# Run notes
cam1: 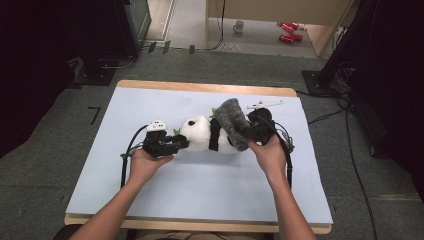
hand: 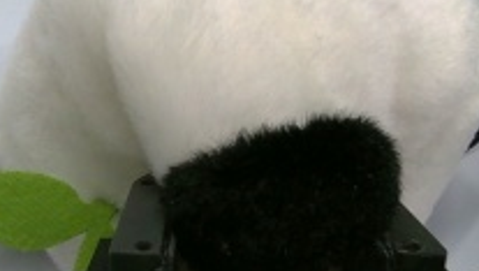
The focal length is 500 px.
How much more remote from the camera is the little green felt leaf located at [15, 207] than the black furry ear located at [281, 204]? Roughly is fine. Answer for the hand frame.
approx. 0.04 m

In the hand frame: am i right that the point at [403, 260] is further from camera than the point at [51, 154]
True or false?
false

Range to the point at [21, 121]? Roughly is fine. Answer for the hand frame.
approx. 0.12 m

